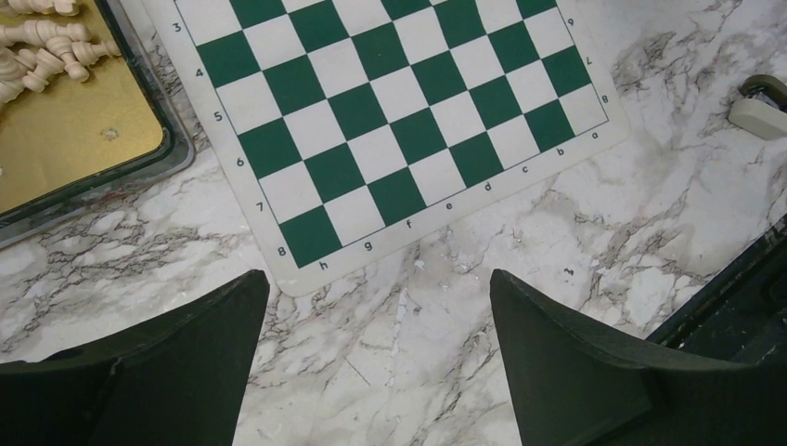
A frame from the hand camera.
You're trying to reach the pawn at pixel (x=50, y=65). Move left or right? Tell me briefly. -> Left, I think.
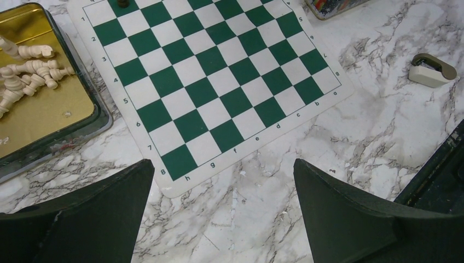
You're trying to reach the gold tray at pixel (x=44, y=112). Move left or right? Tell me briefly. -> Left, I think.
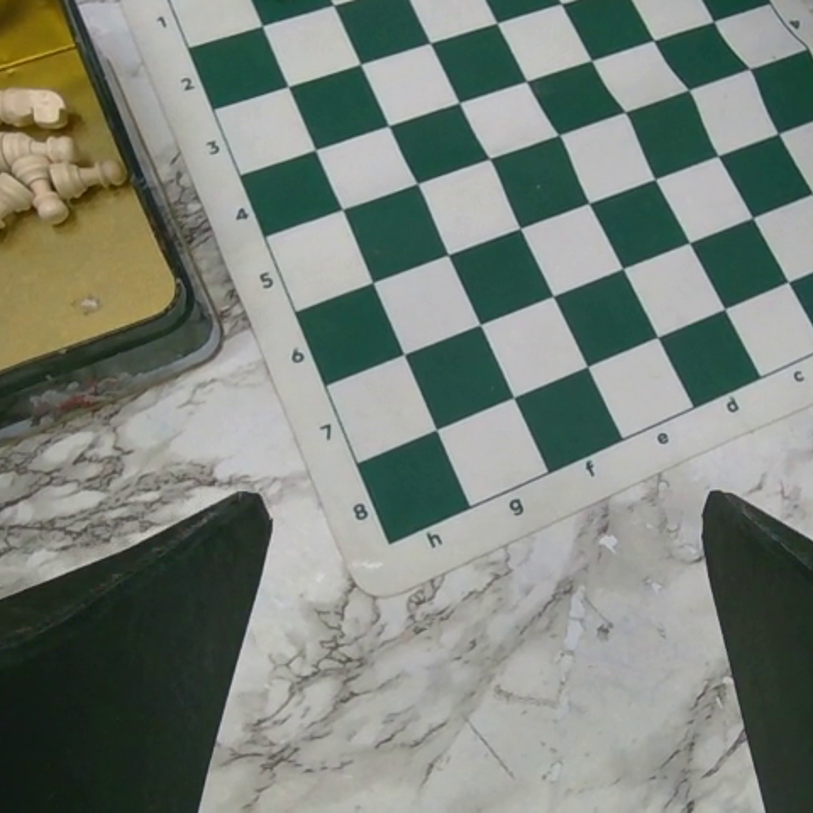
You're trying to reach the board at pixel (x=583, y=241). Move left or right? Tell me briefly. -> Right, I think.
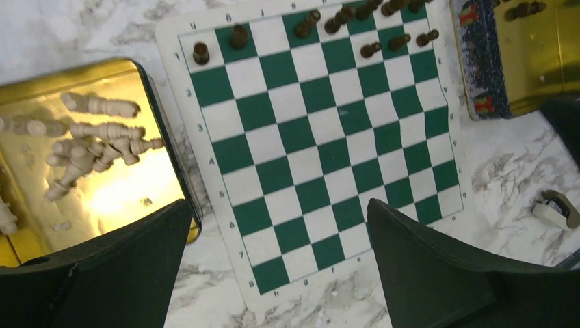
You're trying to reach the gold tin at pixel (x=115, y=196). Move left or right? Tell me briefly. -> Left, I think.
